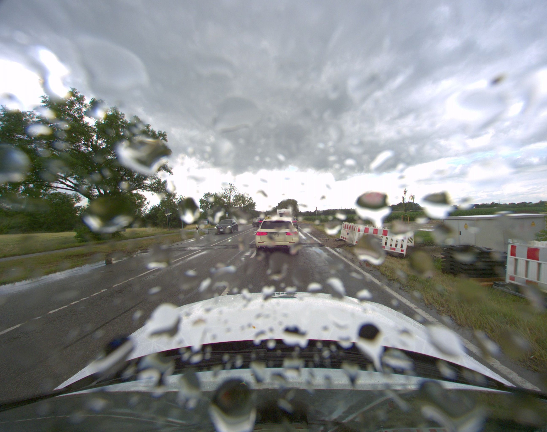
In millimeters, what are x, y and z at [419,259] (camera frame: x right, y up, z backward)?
(5741, -1775, -8240)

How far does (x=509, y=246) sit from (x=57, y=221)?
83255mm

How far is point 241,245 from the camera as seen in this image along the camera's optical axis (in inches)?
439

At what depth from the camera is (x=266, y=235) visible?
7.87 meters

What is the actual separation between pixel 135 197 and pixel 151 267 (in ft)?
78.9

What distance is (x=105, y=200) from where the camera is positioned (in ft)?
59.1

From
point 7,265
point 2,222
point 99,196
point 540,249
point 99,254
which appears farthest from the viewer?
point 2,222

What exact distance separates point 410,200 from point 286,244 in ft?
44.8

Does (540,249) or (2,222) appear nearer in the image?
(540,249)

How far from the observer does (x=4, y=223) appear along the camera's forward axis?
181 feet

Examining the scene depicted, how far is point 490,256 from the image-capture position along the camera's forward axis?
5.64m

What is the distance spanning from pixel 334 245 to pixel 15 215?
3580 inches

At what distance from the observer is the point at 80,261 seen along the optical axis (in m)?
8.74

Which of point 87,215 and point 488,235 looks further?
point 87,215

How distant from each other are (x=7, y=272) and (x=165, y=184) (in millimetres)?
17223

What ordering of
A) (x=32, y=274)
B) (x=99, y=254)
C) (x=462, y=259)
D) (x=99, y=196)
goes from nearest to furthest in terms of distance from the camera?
(x=462, y=259) < (x=32, y=274) < (x=99, y=254) < (x=99, y=196)

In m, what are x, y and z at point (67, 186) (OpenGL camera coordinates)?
(-18.52, 2.41, -18.04)

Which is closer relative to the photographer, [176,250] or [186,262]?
[186,262]

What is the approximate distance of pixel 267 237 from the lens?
7868 millimetres

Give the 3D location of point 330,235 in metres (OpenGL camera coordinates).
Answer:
(4.05, -1.58, -15.65)

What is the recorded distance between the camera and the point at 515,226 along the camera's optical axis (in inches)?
371

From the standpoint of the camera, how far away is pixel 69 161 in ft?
44.6

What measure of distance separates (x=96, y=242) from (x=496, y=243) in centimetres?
2648
